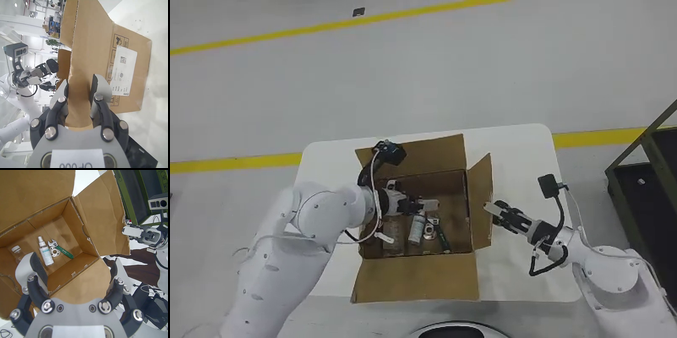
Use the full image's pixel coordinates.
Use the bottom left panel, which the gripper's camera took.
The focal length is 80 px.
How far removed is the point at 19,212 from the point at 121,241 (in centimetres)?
28.2

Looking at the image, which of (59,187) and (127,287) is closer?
(127,287)

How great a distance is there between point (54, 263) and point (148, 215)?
1.308 m

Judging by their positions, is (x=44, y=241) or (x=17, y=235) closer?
(x=17, y=235)

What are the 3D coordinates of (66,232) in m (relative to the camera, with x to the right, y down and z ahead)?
(-0.089, -0.109, 0.382)

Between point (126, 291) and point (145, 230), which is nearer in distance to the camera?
point (126, 291)

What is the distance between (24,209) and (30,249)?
0.214 m

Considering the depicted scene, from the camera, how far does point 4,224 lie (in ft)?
0.484

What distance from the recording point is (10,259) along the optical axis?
0.837 ft

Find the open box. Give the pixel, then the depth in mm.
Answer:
[76, 222], 288 mm

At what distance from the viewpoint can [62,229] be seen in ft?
1.219

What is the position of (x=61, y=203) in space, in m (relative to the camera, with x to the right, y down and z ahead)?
(-0.069, -0.155, 0.224)

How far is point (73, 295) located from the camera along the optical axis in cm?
26.4

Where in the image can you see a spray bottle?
[45,254]

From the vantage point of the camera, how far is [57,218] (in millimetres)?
352

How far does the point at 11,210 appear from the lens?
13.0 cm

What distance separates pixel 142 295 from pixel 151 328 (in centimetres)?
122.1

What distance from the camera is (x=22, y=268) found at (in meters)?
0.080

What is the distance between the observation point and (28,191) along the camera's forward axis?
0.124 meters
